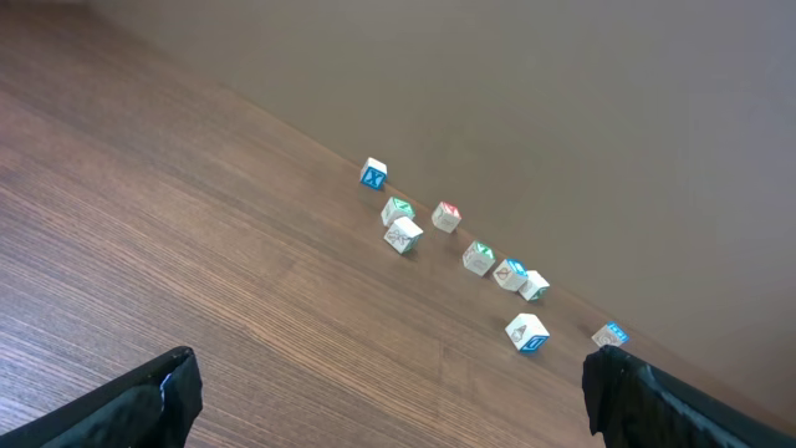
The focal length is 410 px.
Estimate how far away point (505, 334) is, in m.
0.466
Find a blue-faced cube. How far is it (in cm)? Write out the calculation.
Pixel: (526, 330)
Edge pixels: (513, 319), (540, 345)
Size in pixels = sqrt((540 - 513)^2 + (345 - 319)^2) = 37 px
Real size ≈ 4.0 cm
Distance from the camera = focal length * real size / size in pixels = 410 * 4.0 / 37 = 44.3 cm
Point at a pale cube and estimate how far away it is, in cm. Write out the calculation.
Pixel: (404, 232)
Edge pixels: (392, 246), (413, 223)
Size in pixels = sqrt((413 - 392)^2 + (246 - 223)^2) = 31 px
Real size ≈ 3.7 cm
Distance from the camera = focal length * real size / size in pixels = 410 * 3.7 / 31 = 48.9 cm
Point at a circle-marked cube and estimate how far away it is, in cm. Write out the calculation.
Pixel: (510, 274)
Edge pixels: (500, 285), (521, 264)
Size in pixels = sqrt((521 - 500)^2 + (285 - 264)^2) = 30 px
Real size ≈ 4.1 cm
Distance from the camera = focal length * real size / size in pixels = 410 * 4.1 / 30 = 56.0 cm
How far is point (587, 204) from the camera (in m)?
0.602
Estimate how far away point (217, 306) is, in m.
0.294
